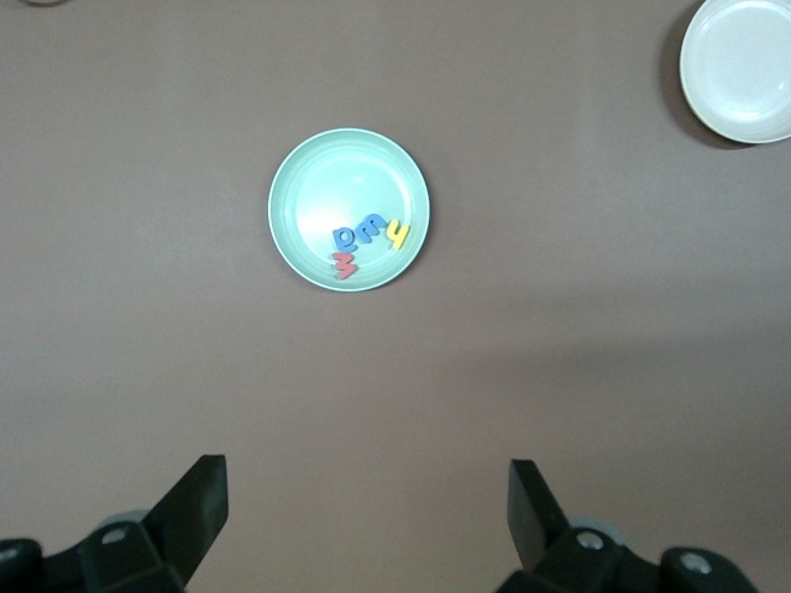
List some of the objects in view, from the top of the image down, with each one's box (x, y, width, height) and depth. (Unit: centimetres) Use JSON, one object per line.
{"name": "white plate", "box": [680, 0, 111, 143], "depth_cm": 58.9}
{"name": "mint green plate", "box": [268, 128, 162, 164], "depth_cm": 61.0}
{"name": "blue plastic letter", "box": [356, 214, 31, 29], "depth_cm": 60.8}
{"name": "yellow plastic letter", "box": [387, 220, 23, 30], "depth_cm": 60.7}
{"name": "blue plastic letter", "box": [332, 227, 25, 26], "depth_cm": 60.8}

